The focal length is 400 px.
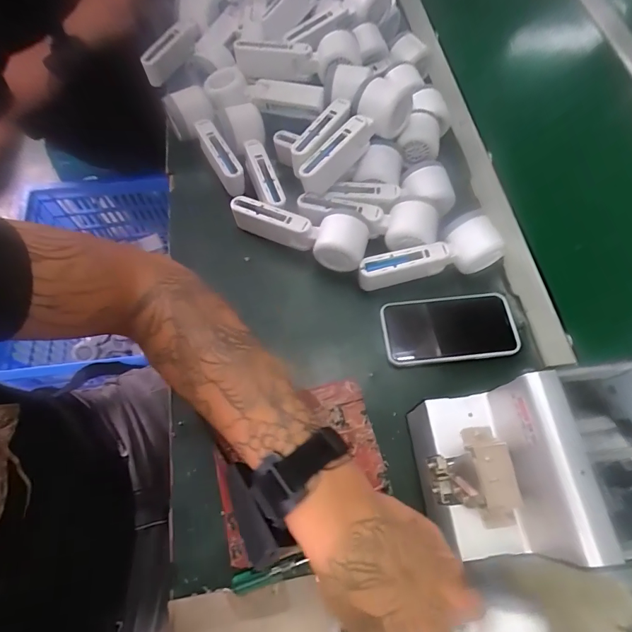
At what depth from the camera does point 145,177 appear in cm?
85.2

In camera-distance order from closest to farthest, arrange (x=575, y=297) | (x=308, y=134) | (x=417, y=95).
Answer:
(x=308, y=134), (x=417, y=95), (x=575, y=297)

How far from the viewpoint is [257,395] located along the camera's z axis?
0.280 meters

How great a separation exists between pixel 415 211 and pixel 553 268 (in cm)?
90.3

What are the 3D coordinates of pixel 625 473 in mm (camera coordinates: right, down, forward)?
(241, 123, 309)

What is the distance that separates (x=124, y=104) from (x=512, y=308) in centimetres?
65.8

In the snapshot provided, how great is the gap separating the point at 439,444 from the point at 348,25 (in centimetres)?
52.4

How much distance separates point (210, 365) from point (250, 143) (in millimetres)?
318

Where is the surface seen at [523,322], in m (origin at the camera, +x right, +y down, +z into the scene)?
(0.235, 0.008, 0.449)

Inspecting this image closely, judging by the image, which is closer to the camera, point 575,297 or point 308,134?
point 308,134

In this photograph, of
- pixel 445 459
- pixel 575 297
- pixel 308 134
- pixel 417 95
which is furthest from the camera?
pixel 575 297

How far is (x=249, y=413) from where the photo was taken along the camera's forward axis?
0.275 m

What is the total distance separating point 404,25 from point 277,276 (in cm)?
44.7

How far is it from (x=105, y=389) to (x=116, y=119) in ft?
1.521

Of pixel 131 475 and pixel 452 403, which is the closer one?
pixel 452 403

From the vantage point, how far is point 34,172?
4.265 ft

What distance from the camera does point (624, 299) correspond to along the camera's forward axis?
1.093m

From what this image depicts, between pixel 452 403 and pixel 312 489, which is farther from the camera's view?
pixel 452 403

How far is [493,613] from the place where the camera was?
0.304 metres

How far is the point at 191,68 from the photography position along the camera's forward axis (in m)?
0.545

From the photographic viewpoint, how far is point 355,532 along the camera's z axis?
0.799 ft

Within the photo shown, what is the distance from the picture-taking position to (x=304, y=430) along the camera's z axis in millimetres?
271

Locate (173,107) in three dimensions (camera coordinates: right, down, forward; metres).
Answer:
(-0.174, -0.255, 0.484)
